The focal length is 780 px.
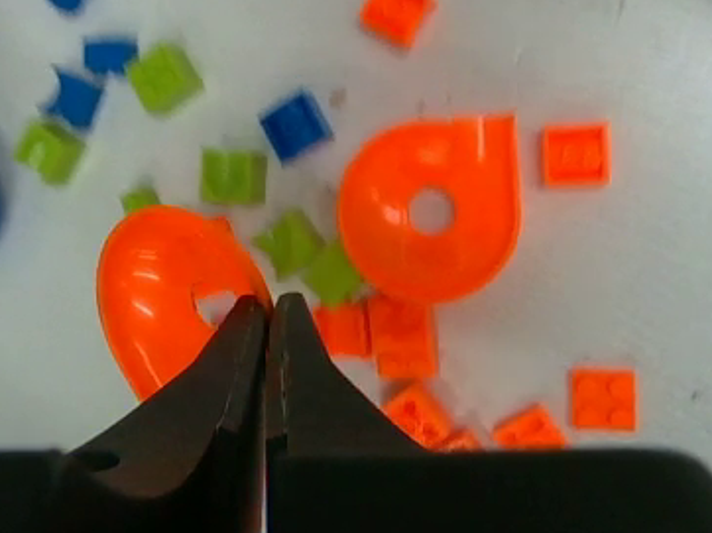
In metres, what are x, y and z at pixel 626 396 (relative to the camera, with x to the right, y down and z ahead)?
(0.070, 0.033, 0.209)

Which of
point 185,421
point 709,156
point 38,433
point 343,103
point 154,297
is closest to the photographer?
point 185,421

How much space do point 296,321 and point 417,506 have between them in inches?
3.66

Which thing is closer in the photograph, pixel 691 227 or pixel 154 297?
pixel 154 297

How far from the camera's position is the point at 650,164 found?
8.02 inches

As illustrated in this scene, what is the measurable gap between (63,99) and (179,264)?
11.4 cm

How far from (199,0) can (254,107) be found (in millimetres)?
38

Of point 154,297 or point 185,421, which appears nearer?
point 185,421

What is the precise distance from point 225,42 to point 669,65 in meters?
0.12

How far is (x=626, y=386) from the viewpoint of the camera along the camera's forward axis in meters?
0.21

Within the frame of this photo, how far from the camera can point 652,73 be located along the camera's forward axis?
20.1 centimetres

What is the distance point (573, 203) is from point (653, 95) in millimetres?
34

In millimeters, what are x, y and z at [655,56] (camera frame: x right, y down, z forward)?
(76, -54, 200)

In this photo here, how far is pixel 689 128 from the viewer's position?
200 mm

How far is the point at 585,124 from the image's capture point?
206 millimetres

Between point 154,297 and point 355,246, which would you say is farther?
point 355,246

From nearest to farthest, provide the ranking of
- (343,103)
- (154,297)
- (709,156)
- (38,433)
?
(154,297) → (709,156) → (343,103) → (38,433)

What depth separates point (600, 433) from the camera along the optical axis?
21.4 cm

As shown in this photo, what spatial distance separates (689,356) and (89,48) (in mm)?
194

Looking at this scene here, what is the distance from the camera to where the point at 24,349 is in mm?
262

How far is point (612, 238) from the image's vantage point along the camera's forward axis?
0.684 ft

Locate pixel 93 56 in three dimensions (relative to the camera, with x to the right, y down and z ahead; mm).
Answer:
(-83, -66, 235)

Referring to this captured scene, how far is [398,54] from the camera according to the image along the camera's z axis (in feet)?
0.71
